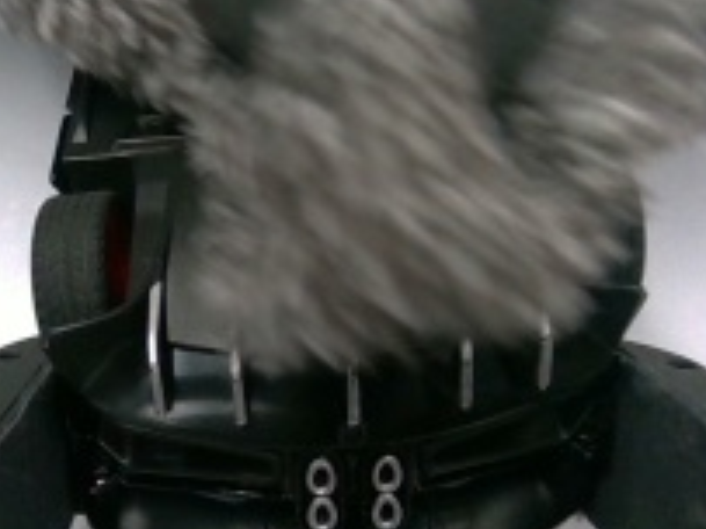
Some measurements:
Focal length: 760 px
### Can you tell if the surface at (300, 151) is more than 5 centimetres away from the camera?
yes

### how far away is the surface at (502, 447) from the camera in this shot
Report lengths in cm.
8.3 centimetres, roughly.

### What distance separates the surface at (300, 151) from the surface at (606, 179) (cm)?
approx 2.7 centimetres

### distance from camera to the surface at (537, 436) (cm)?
8.5 centimetres from the camera.

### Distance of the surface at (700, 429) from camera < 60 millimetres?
no

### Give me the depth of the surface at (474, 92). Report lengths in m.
Roughly 0.073 metres.

